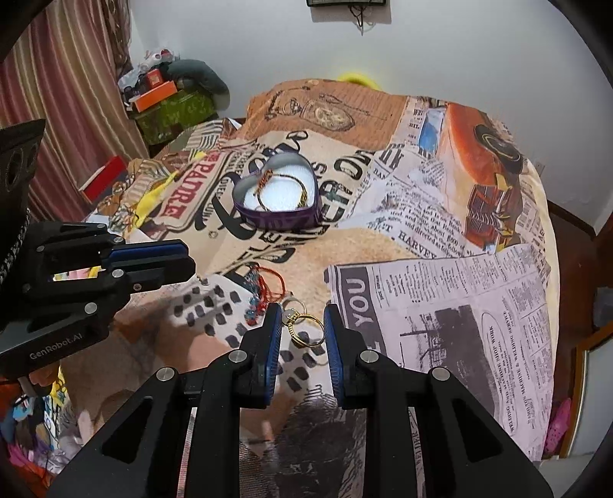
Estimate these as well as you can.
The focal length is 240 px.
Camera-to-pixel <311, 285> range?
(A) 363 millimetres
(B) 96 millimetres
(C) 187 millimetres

C

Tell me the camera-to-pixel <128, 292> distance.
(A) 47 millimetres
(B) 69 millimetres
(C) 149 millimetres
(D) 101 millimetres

D

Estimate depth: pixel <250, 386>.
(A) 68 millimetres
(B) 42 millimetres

A

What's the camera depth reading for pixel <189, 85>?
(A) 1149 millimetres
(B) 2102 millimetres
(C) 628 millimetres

A

